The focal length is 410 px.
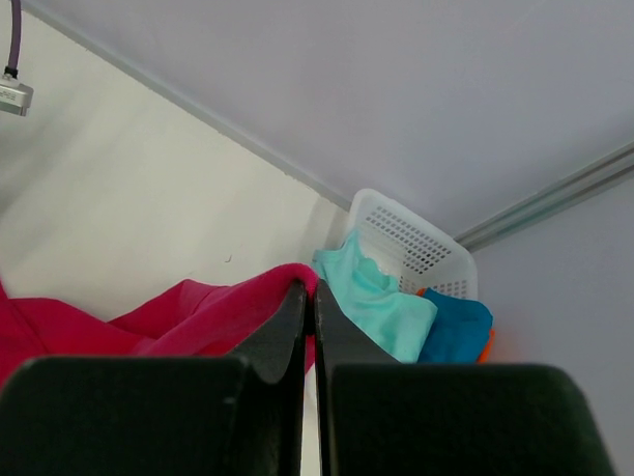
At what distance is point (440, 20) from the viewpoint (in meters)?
0.475

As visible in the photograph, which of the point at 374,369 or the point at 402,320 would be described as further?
the point at 402,320

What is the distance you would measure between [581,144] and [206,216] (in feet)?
1.758

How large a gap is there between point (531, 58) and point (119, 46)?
0.592 metres

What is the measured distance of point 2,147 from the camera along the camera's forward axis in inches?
19.66

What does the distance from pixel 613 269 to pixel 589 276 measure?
1.11 inches

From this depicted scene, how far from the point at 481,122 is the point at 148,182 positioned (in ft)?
1.566

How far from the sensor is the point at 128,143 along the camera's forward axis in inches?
23.06

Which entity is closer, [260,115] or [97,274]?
[97,274]

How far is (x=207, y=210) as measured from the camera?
23.81 inches

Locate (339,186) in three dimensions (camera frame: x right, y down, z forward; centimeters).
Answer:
(4.1, -9.5, 74.5)

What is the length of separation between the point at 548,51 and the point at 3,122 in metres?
0.676

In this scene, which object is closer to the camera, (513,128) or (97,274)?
(97,274)

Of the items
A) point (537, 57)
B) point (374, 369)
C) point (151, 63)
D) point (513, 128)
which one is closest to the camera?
point (374, 369)

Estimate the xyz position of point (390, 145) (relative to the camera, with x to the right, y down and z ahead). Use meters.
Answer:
(0.116, -0.146, 0.642)

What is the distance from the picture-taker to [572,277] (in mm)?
537

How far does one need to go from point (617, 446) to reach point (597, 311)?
0.150 meters

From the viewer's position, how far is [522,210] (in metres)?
0.651

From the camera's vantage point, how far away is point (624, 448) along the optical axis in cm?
39.7

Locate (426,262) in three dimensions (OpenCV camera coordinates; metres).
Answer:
(0.197, 0.045, 0.730)

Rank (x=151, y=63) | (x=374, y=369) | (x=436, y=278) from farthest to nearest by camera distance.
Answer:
(x=436, y=278)
(x=151, y=63)
(x=374, y=369)

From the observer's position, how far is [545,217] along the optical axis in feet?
2.053

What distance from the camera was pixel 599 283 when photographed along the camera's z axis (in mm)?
500
